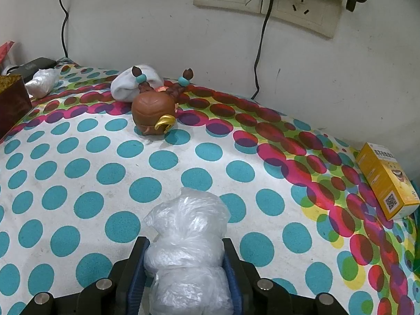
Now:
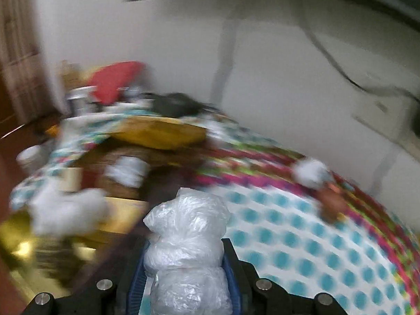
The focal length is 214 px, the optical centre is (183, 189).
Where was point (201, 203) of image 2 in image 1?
moved
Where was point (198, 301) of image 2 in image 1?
moved
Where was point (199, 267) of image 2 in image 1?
moved
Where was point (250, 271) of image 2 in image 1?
on the gripper
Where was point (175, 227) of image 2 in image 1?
moved
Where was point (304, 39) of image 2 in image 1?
out of view
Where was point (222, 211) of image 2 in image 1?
moved
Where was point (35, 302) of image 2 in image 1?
on the gripper
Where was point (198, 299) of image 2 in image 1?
moved
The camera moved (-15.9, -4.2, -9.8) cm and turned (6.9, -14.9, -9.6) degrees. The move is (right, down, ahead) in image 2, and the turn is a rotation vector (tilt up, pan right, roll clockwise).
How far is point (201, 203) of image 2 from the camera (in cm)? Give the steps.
Same point in image 1: it moved, so can't triangulate
Estimated depth ≈ 11.4 cm
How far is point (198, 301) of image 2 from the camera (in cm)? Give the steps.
Same point in image 1: it moved, so can't triangulate
Estimated depth ≈ 8.0 cm
